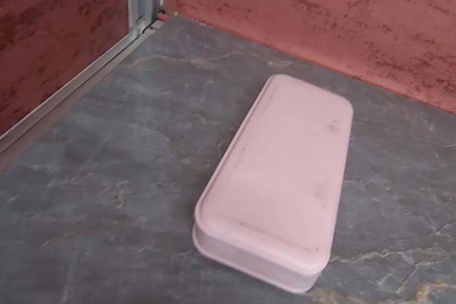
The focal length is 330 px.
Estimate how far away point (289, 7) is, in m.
0.428
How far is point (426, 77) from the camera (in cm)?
44.5
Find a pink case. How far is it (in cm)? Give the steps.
Position in the image: (268, 202)
Endpoints: (224, 155), (338, 204)
Size in the image = sqrt((338 - 224)^2 + (204 - 155)^2) = 124 px
True size: about 8.7 cm
Distance = focal length * true size / size in the image = 330 * 8.7 / 124 = 23.2 cm
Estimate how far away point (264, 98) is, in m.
0.295
